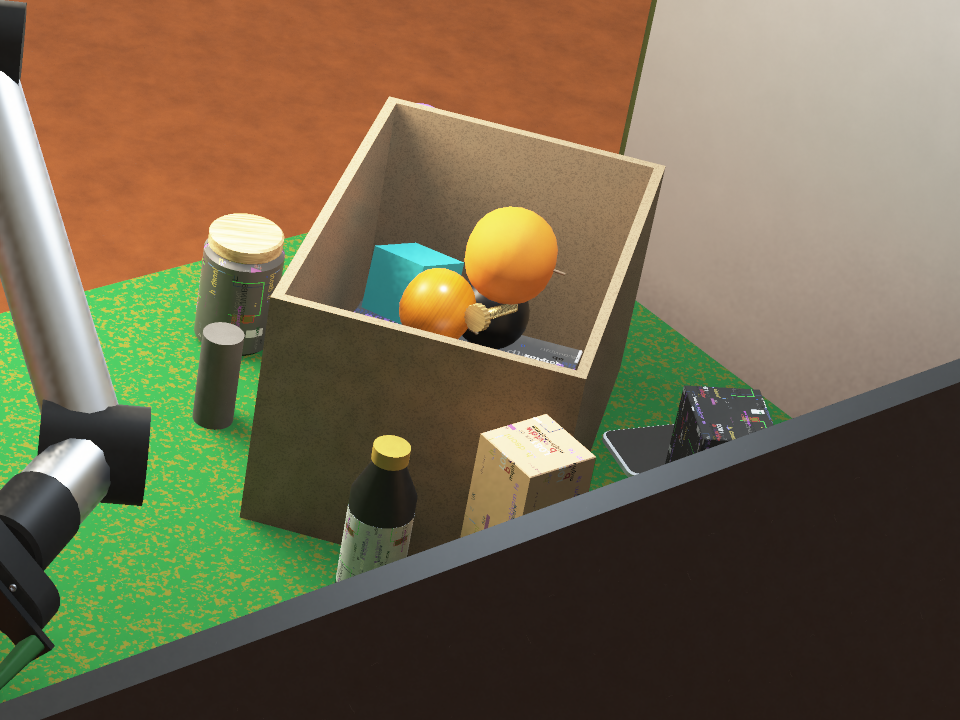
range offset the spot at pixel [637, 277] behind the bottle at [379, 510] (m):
0.33
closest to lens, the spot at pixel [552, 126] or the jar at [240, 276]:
jar at [240, 276]
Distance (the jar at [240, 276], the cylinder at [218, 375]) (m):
0.12
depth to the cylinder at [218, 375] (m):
2.37
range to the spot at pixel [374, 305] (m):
2.44
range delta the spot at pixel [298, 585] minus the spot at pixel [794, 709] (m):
0.37
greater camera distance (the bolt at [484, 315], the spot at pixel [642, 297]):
spot at pixel [642, 297]
